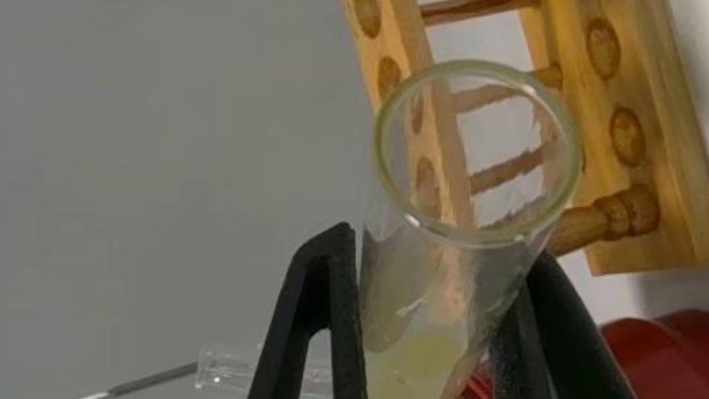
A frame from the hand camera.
Is distance camera to the spot at pixel (301, 116) smaller than 80cm? Yes or no? Answer: Yes
Is distance camera to the spot at pixel (31, 167) smaller than 95cm? Yes or no? Answer: Yes
Is distance camera to the spot at pixel (232, 111) smaller than 21cm? Yes or no? Answer: No
Is distance camera to the spot at pixel (663, 319) smaller than 20cm? Yes or no? Answer: No
Is distance camera to the spot at pixel (164, 141) smaller than 100cm? Yes or no? Answer: Yes
